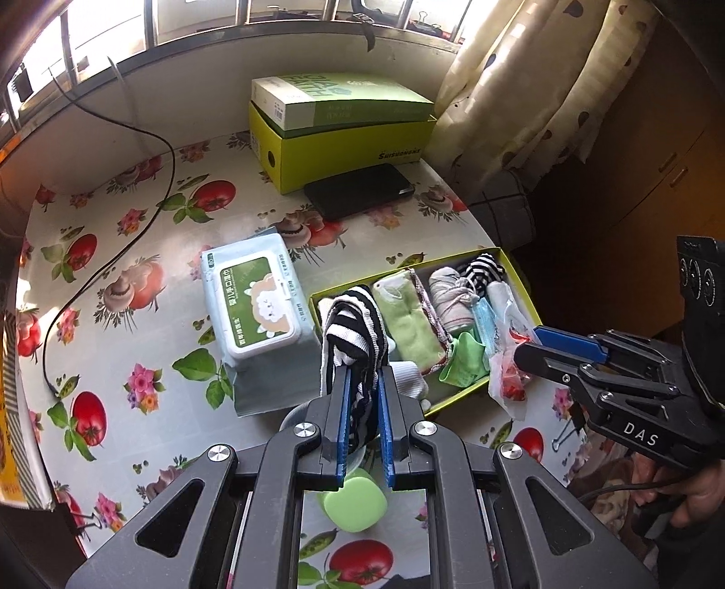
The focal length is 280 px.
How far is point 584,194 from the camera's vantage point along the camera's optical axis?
0.648m

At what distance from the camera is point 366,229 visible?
1.218 ft

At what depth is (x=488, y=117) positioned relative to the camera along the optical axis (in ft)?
1.256

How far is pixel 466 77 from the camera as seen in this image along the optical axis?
361 millimetres

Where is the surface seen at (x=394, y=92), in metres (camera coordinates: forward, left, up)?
(0.331, -0.052, 0.320)

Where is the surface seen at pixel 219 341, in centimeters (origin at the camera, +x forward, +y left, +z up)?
(21.8, 12.1, -3.2)

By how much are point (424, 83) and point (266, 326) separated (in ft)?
1.822

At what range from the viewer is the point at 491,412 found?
0.982ft

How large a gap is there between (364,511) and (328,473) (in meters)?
0.166

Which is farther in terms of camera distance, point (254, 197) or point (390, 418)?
point (254, 197)

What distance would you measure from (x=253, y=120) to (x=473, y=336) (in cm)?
43.4

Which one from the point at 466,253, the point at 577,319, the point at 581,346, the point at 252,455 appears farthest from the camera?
the point at 577,319

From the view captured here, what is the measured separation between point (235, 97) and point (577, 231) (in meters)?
1.049

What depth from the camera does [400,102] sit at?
0.317 meters

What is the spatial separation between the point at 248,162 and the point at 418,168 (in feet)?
0.977

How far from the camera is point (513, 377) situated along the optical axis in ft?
0.493

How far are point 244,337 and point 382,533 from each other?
0.805 feet

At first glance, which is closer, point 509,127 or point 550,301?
point 509,127

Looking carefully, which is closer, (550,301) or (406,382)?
(406,382)

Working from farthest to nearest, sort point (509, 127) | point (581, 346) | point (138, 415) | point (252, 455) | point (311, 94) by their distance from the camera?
point (509, 127) → point (311, 94) → point (138, 415) → point (581, 346) → point (252, 455)

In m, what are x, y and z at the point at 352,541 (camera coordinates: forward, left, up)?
(0.211, 0.008, -0.246)

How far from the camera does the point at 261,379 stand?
22.4 centimetres

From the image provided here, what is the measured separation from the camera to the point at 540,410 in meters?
0.312
